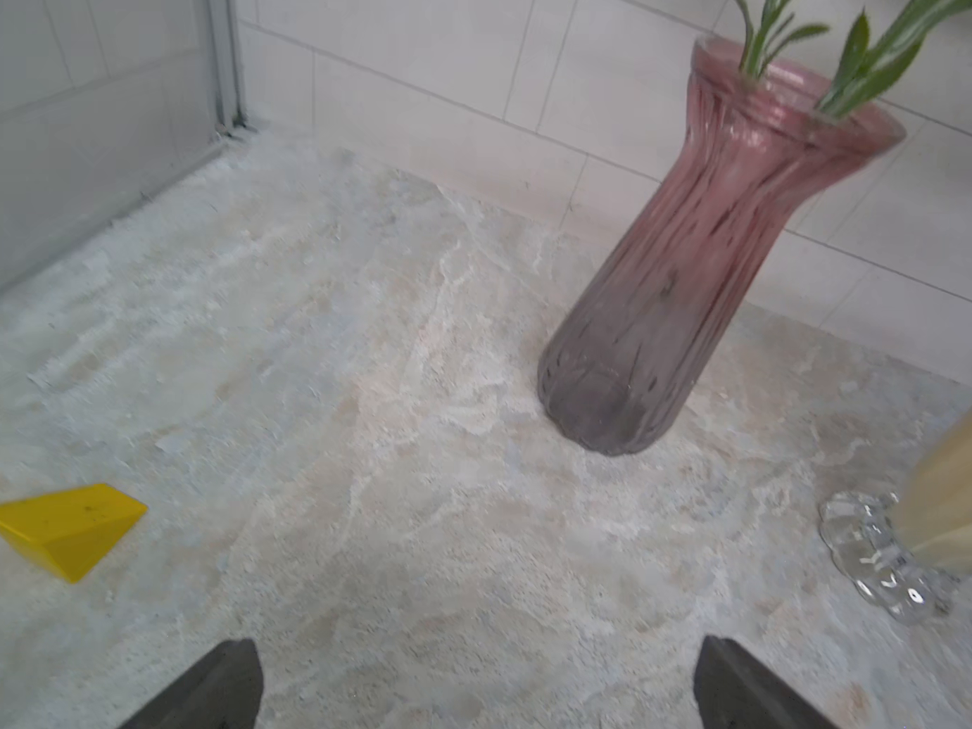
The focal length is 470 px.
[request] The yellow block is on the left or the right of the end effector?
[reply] left
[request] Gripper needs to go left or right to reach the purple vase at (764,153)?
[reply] right
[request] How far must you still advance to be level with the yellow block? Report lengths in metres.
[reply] 0.089 metres
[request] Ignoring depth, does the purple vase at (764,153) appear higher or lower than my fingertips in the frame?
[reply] higher
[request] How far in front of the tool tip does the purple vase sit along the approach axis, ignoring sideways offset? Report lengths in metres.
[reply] 0.179 metres
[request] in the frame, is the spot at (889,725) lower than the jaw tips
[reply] yes
